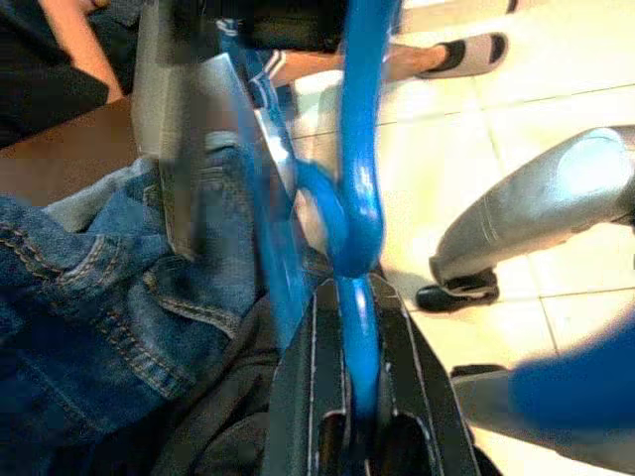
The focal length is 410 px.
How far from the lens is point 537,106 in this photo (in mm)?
1175

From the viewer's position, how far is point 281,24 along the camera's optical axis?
0.377ft

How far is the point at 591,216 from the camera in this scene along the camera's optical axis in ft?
1.11

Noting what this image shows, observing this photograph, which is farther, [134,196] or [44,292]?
[134,196]

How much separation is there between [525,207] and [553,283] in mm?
721

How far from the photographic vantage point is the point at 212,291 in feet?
0.87

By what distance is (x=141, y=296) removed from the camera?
0.754ft

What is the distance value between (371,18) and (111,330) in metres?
0.22

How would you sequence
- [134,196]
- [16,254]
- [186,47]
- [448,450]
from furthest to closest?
[134,196] → [16,254] → [186,47] → [448,450]

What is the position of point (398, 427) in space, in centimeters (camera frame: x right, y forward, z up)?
(1.2, 6.5, -3.1)

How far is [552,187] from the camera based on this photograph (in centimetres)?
35.6

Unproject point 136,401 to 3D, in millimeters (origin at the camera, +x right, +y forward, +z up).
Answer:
(-103, 224, -91)

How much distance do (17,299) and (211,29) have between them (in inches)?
6.23

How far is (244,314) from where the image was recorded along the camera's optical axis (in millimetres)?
269

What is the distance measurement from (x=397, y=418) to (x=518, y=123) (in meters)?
1.28

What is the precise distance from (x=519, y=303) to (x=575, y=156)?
2.442ft

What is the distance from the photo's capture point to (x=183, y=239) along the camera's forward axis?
122 millimetres

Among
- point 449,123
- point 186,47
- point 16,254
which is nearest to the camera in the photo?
point 186,47

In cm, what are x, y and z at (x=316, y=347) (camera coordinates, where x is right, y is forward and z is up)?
(-0.1, 7.5, -2.0)

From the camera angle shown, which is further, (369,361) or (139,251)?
(139,251)

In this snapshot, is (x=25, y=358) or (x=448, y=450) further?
(x=25, y=358)

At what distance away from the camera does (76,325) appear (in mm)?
216
